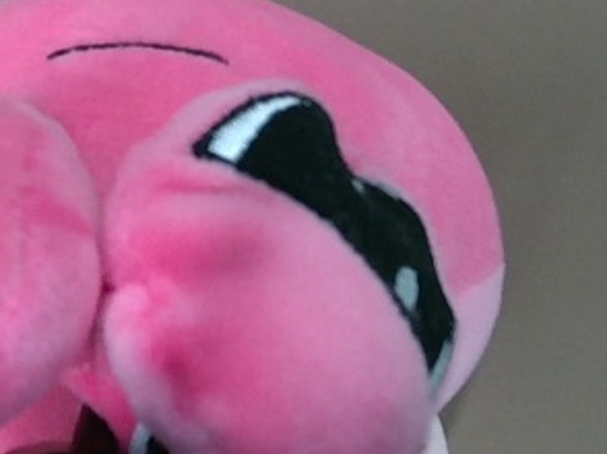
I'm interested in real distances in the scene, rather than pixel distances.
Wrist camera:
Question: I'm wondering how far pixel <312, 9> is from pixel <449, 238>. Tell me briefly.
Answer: Looks like 26.4 centimeters.

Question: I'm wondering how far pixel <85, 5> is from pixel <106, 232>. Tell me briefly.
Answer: Looks like 7.2 centimeters.

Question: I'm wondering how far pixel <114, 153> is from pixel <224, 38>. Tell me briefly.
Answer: Looks like 4.2 centimeters.

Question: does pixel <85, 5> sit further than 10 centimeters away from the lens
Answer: Yep.

